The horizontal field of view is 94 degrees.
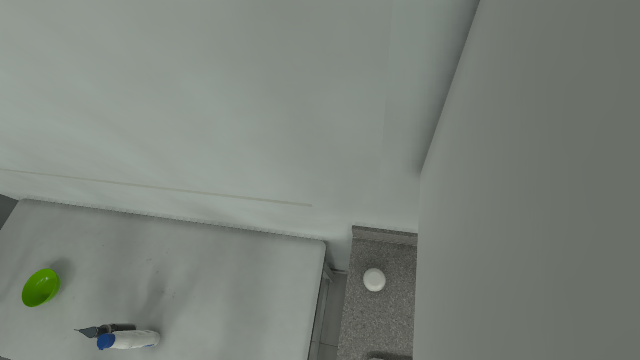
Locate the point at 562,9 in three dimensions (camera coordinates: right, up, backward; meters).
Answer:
(0.097, 0.068, -0.119)

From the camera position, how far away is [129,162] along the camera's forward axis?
0.740 meters

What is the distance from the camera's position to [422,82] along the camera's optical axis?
1.114 ft

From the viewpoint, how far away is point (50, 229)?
132.6cm

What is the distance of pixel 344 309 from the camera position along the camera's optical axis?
0.864m

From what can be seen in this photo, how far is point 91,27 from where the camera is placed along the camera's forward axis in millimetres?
352

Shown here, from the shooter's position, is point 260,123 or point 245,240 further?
point 245,240

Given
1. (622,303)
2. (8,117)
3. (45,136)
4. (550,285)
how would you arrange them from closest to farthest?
(622,303) < (550,285) < (8,117) < (45,136)

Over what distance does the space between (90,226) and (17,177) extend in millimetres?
319

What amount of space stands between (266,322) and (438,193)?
895 mm

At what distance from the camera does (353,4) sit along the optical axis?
0.270m

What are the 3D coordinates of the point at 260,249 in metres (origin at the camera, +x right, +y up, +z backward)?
(-0.228, -0.267, -1.145)

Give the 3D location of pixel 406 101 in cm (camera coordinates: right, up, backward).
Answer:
(10.8, 9.8, -37.2)

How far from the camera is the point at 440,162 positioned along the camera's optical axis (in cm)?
34.8

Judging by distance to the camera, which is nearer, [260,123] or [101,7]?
[101,7]

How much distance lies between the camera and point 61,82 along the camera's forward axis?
0.470 metres

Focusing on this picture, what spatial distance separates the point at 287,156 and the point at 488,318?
0.444 metres

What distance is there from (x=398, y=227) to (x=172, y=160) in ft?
1.974

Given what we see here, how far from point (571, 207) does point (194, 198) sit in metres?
0.954

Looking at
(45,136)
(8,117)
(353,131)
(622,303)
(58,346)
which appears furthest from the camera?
(58,346)

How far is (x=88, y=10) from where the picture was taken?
330 millimetres

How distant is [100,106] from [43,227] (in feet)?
4.050

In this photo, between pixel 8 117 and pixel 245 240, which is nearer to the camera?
pixel 8 117
